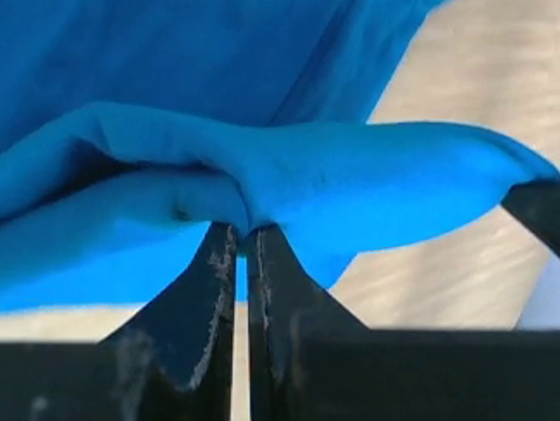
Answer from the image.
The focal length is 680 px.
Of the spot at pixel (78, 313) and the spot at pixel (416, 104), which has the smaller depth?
the spot at pixel (78, 313)
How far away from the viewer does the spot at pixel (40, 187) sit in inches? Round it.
about 9 in
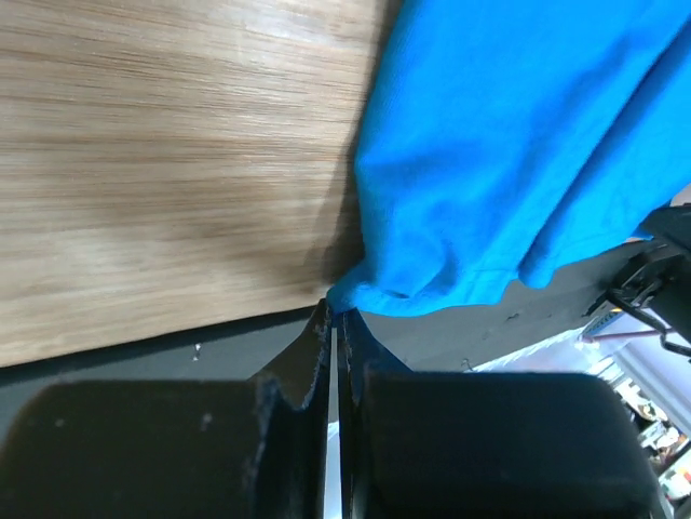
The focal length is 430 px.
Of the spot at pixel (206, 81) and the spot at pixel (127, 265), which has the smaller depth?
the spot at pixel (206, 81)
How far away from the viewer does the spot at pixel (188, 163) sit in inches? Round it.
about 3 in
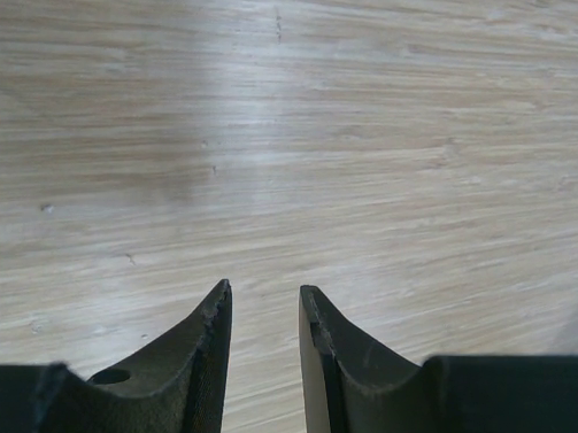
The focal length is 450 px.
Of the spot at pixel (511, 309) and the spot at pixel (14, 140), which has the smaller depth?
the spot at pixel (14, 140)
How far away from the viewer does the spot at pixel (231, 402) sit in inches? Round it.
about 10 in
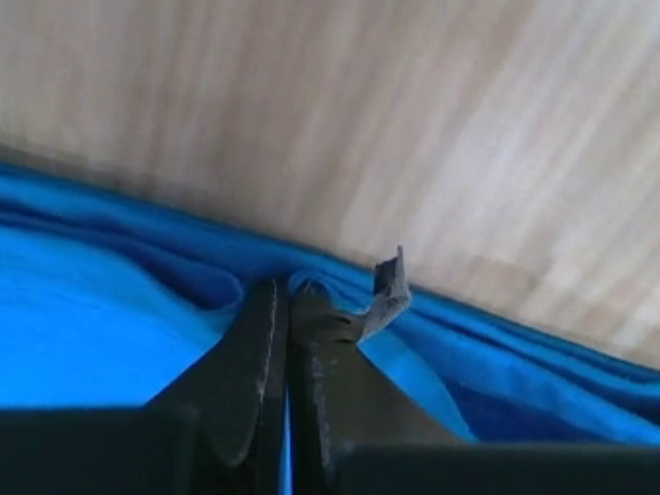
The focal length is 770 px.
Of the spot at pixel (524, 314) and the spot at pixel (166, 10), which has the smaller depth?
the spot at pixel (166, 10)
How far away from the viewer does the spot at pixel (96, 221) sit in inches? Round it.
about 5 in
